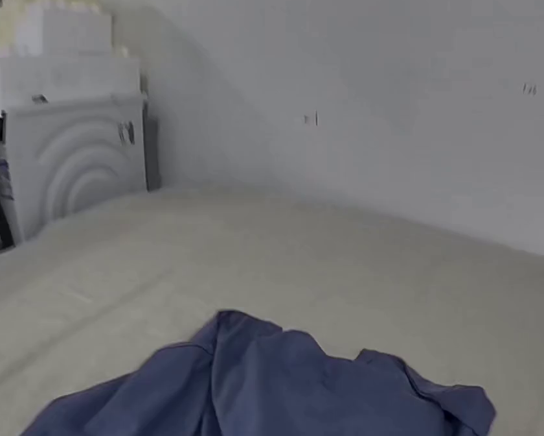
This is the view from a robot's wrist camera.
If you stretched a string from the spot at (229, 36) straight to the spot at (539, 349), how long would it be (metres)? Answer: 1.251
Could you work out the distance between the spot at (67, 351) and the spot at (405, 60) (metres)? Answer: 1.089
Compare the depth of the spot at (300, 88) and the spot at (539, 349); which is closer to the camera? Answer: spot at (539, 349)
Distance from camera to the spot at (229, 36) minus distance to the spot at (405, 60): what is it (metres)? Answer: 0.209
